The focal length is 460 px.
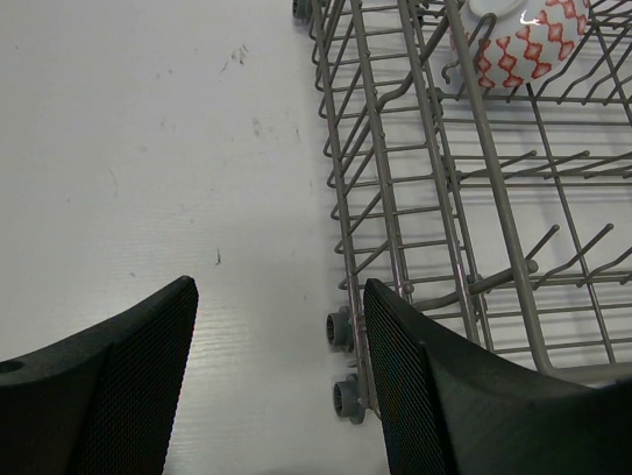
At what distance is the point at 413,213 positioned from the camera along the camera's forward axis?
42.7 centimetres

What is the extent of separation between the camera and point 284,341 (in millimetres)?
366

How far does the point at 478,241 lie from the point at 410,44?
24.3cm

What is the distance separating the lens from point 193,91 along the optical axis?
1.415ft

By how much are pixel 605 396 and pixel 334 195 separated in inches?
15.16

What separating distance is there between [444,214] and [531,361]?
25.6 centimetres

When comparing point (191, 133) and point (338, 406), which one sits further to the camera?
point (191, 133)

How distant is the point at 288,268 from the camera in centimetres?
38.8

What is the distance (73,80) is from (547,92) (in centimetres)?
48.4

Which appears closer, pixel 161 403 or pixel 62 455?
pixel 62 455

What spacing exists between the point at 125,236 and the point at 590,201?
441 millimetres

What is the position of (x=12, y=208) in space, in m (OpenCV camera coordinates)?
(-0.250, -0.023, 0.361)

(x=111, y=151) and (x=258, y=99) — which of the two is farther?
(x=258, y=99)

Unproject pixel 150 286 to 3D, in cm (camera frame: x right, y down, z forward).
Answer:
(-13.3, 4.0, 36.1)

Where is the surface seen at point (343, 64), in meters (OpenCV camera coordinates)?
(0.028, -0.178, 0.468)

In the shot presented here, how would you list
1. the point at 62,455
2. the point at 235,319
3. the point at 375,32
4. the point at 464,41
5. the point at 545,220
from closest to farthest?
the point at 62,455
the point at 464,41
the point at 235,319
the point at 545,220
the point at 375,32

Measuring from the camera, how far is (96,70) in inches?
16.51

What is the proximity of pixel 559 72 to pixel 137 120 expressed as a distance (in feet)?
1.396

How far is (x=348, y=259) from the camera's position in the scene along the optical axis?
0.345 m

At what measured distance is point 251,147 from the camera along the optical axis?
0.422 metres

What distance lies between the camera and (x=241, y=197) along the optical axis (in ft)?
1.321

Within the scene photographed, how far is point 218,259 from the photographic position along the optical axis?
379 mm

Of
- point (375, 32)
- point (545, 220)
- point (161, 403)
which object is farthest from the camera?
point (375, 32)
